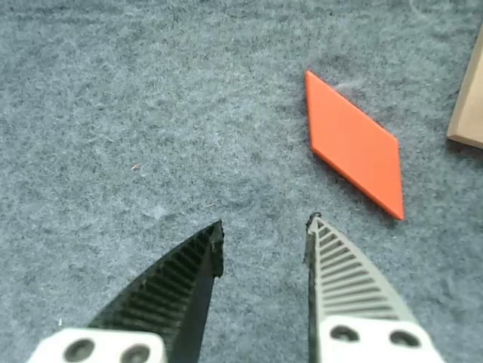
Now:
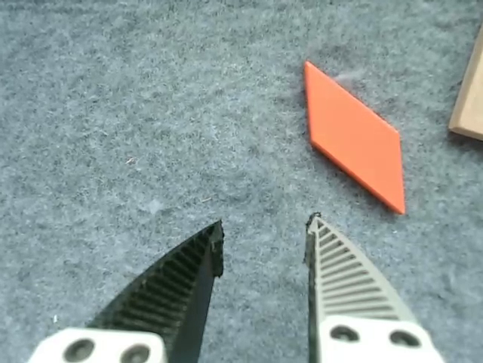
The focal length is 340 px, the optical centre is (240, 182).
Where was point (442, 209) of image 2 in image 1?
[440, 215]
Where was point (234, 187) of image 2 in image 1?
[236, 193]
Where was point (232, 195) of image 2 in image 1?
[234, 201]
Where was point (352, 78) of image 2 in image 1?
[352, 86]
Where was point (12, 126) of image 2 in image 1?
[19, 133]
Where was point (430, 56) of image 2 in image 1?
[428, 65]
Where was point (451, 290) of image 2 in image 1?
[450, 294]
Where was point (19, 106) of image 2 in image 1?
[27, 113]
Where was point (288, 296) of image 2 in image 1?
[289, 300]
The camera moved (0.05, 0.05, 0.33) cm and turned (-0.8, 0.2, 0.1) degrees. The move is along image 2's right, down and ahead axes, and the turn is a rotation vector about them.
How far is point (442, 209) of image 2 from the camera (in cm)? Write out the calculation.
Match in image 1: (440, 215)
Lens distortion: small
Corrected for the turn = (440, 215) rotated by (0.8, -0.2, -0.1) degrees = (438, 210)
Parallax in x = 438 − 442 = -4 px, too small to triangulate
Depth ≈ 14.5 cm
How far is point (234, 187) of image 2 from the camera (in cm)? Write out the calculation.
Match in image 1: (236, 193)
Lens distortion: small
Corrected for the turn = (236, 193) rotated by (0.8, -0.2, -0.1) degrees = (235, 188)
Parallax in x = 235 − 234 = 1 px, too small to triangulate
Depth ≈ 15.3 cm
